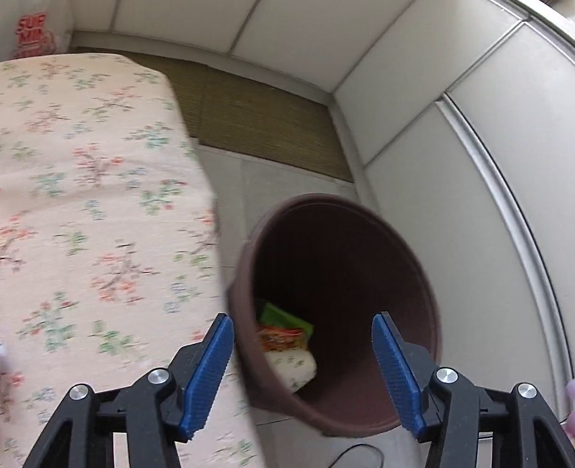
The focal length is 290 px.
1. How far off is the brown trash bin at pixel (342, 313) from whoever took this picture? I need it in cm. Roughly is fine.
45 centimeters.
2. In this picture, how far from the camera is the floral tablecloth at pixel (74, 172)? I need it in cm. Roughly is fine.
22 centimeters.
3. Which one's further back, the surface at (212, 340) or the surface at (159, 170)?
The surface at (159, 170).
